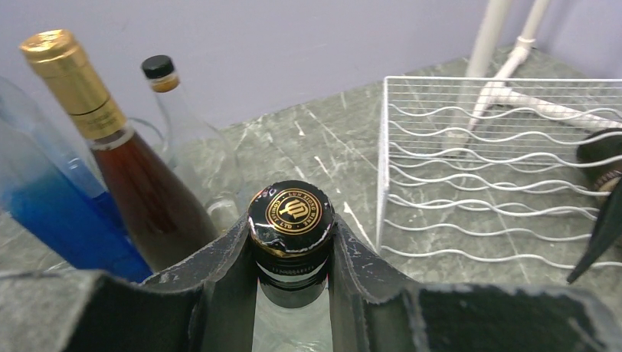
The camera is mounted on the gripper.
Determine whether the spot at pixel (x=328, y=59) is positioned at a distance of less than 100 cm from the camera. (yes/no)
Yes
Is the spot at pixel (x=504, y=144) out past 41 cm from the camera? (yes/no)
Yes
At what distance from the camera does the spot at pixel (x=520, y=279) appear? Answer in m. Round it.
Around 0.40 m
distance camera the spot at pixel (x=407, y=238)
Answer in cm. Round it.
Around 45 cm
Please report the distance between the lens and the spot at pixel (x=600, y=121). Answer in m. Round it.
Around 0.54 m
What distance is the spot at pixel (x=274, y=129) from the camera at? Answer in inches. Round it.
Around 25 in
